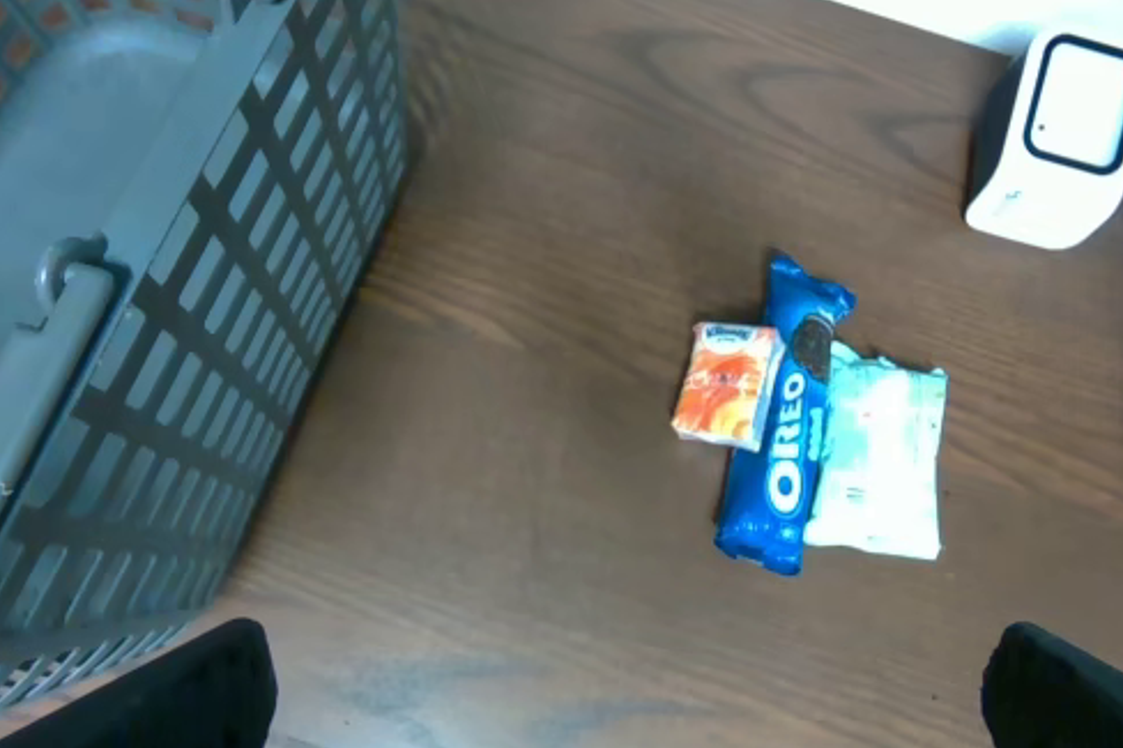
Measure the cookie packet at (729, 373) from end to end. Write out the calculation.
Physical size ≈ 7.4 cm
Endpoints: (714, 442), (741, 325)
Size in the image = √((741 - 714)² + (442 - 325)²) = 120 px
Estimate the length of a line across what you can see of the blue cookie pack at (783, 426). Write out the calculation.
Physical size ≈ 18.2 cm
Endpoints: (757, 562), (813, 279)
Size in the image = √((813 - 757)² + (562 - 279)²) = 288 px
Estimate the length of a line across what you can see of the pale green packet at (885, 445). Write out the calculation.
Physical size ≈ 11.3 cm
Endpoints: (870, 551), (897, 366)
Size in the image = √((897 - 870)² + (551 - 366)²) = 187 px
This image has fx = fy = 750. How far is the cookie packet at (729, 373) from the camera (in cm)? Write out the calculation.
Distance = focal length × physical size / size in the image = 750 × 7.4 / 120 = 46.2 cm
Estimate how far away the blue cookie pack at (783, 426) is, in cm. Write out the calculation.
Distance = focal length × physical size / size in the image = 750 × 18.2 / 288 = 47.4 cm
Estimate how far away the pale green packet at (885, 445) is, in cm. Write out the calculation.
Distance = focal length × physical size / size in the image = 750 × 11.3 / 187 = 45.3 cm
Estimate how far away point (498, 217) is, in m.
0.498
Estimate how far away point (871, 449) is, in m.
0.449
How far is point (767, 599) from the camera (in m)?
0.452
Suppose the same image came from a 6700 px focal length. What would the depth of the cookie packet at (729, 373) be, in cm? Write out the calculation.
Distance = focal length × physical size / size in the image = 6700 × 7.4 / 120 = 413.2 cm
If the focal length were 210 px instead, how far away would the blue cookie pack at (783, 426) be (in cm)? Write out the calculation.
Distance = focal length × physical size / size in the image = 210 × 18.2 / 288 = 13.3 cm
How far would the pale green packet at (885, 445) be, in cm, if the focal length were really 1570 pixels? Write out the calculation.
Distance = focal length × physical size / size in the image = 1570 × 11.3 / 187 = 94.9 cm
